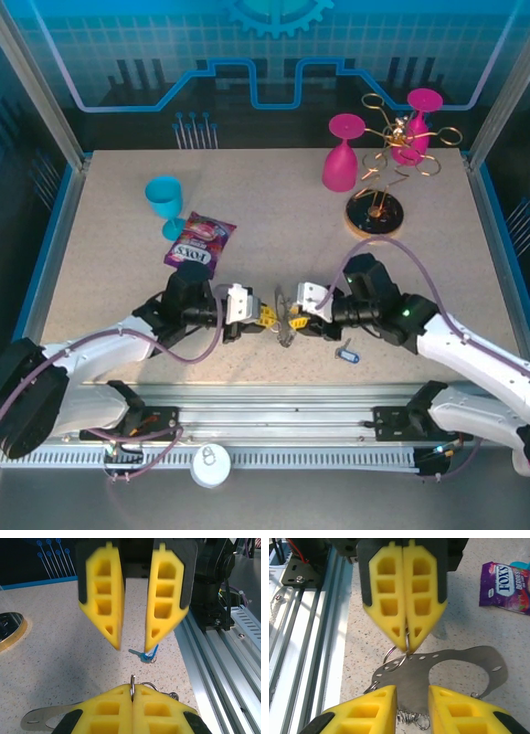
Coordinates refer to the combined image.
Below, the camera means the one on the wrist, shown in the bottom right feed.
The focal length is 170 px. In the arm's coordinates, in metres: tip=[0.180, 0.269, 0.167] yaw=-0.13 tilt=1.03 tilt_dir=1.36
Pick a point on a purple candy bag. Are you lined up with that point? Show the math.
Purple candy bag: pixel (515, 589)
Spot straight below the gripper: (397, 721)
Gap right in the image ≈ 0.224 m
Gap up in the image ≈ 0.229 m
Image right, in the arm's axes = (cos(yaw), sin(yaw)) = (cos(-0.13), sin(-0.13)) = (0.992, -0.130)
Image up, in the arm's axes = (-sin(yaw), cos(yaw)) = (0.130, 0.992)
Move = gap right × image right + gap up × image up = 0.224 × (0.992, -0.130) + 0.229 × (0.130, 0.992) = (0.252, 0.198) m
New position = tip + move = (0.180, 0.269) + (0.252, 0.198) = (0.432, 0.467) m
Length of the move = √(0.252² + 0.198²) = 0.320 m
Lined up (within 0.02 m)? 0.320 ≥ 0.02, so no
